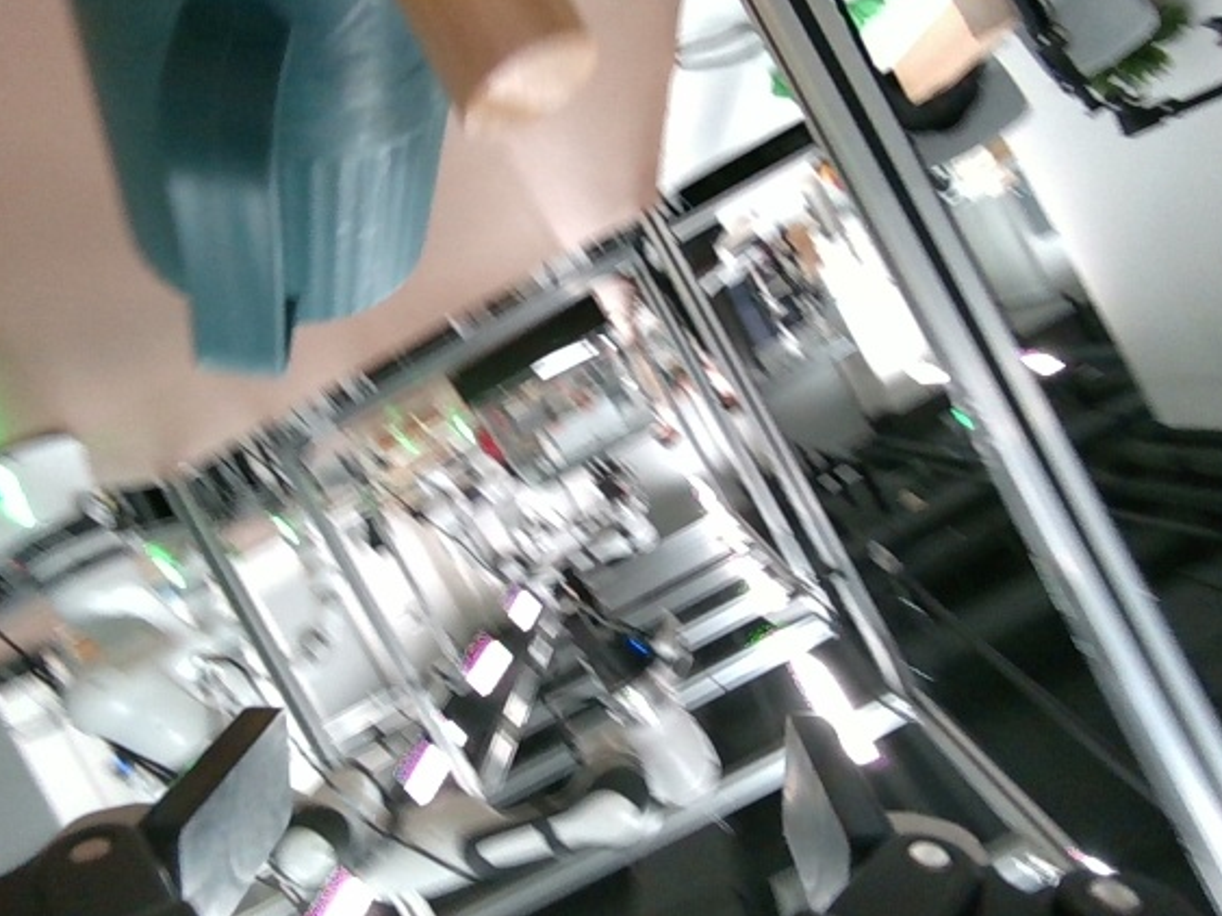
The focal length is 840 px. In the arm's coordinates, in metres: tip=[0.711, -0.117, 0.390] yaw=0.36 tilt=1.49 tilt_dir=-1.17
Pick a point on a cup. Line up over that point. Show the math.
Cup: pixel (263, 129)
Spot straight below the gripper: (252, 263)
Gap right in the image ≈ 0.019 m
Gap up in the image ≈ 0.021 m
Image right, in the arm's axes = (cos(yaw), sin(yaw)) = (cos(0.36), sin(0.36)) = (0.936, 0.352)
Image up, in the arm's axes = (-sin(yaw), cos(yaw)) = (-0.352, 0.936)
Move = gap right × image right + gap up × image up = 0.019 × (0.936, 0.352) + 0.021 × (-0.352, 0.936) = (0.010, 0.026) m
New position = tip + move = (0.711, -0.117) + (0.010, 0.026) = (0.721, -0.091) m
Distance to move = √(0.010² + 0.026²) = 0.028 m
Lined up already (within 0.02 m)? 0.028 ≥ 0.02, so no
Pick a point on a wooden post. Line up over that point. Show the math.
Wooden post: pixel (480, 9)
Spot straight below the gripper: (252, 263)
Gap right in the image ≈ 0.058 m
Gap up in the image ≈ 0.047 m
Image right, in the arm's axes = (cos(yaw), sin(yaw)) = (cos(0.36), sin(0.36)) = (0.936, 0.352)
Image up, in the arm's axes = (-sin(yaw), cos(yaw)) = (-0.352, 0.936)
Move = gap right × image right + gap up × image up = 0.058 × (0.936, 0.352) + 0.047 × (-0.352, 0.936) = (0.038, 0.064) m
New position = tip + move = (0.711, -0.117) + (0.038, 0.064) = (0.749, -0.053) m
Distance to move = √(0.038² + 0.064²) = 0.074 m
Lined up already (within 0.02 m)? 0.074 ≥ 0.02, so no
